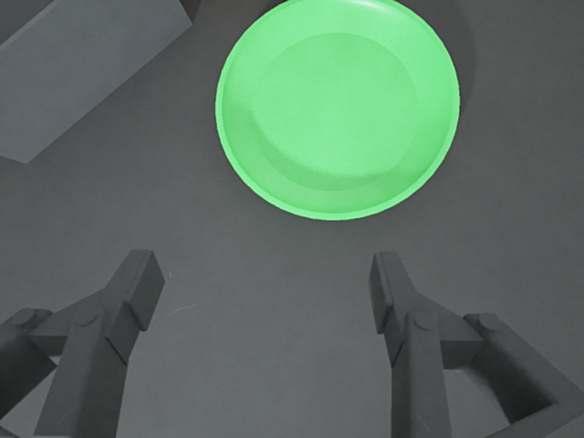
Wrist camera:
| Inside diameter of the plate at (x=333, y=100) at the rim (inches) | 6.6 inches |
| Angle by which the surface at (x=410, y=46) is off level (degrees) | 36° |
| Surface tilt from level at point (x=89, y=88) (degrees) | 90° |
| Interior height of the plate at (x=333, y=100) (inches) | 0.6 inches |
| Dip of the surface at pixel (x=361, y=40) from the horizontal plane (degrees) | 2° |
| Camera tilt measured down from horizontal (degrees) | 82° |
